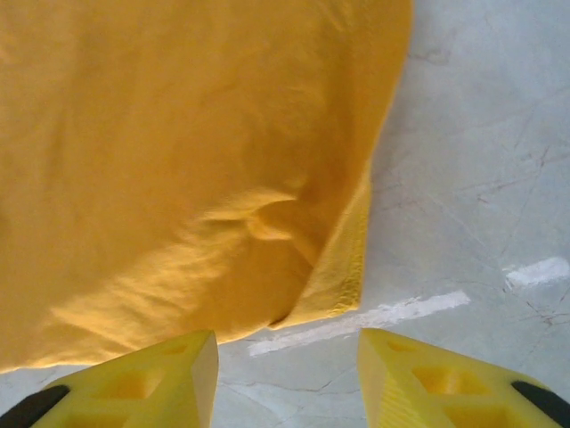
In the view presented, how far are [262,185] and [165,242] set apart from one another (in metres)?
0.05

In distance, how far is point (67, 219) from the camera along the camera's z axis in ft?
0.61

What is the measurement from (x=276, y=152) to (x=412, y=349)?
0.08 meters

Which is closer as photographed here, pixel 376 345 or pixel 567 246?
pixel 376 345

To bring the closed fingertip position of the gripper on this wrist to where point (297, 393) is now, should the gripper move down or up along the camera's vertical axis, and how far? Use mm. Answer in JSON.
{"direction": "down", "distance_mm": 51}

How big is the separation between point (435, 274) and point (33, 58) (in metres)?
0.21

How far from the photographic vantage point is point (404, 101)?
0.12 metres

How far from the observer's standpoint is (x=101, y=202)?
0.573 feet

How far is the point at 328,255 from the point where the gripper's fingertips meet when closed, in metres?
0.04

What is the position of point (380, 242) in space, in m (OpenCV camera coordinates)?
(0.039, 0.011, 0.138)

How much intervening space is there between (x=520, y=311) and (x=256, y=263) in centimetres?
10.1

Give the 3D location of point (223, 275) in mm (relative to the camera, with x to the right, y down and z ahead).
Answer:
(-26, 27, 156)

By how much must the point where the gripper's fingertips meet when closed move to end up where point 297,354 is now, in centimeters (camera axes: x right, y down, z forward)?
(0.6, 3.0, 7.0)

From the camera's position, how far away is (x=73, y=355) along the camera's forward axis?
7.31 inches

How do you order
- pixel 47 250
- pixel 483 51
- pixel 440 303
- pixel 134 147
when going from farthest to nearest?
1. pixel 47 250
2. pixel 134 147
3. pixel 440 303
4. pixel 483 51

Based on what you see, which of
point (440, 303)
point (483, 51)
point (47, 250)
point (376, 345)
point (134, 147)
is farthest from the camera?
point (47, 250)

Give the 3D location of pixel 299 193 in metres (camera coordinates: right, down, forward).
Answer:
(0.007, -0.008, 0.133)

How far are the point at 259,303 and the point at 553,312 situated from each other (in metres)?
0.11

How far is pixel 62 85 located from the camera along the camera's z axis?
17.0 cm

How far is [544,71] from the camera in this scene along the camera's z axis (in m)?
0.11

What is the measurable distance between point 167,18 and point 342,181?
0.326 ft

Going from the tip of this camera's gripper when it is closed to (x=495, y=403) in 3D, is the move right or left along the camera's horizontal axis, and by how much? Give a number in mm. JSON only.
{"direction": "right", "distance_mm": 34}

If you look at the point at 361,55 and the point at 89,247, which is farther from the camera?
the point at 89,247

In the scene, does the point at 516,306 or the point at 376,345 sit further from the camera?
the point at 516,306

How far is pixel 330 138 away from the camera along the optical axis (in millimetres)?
125

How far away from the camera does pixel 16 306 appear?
20.8 cm

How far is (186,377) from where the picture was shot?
67mm
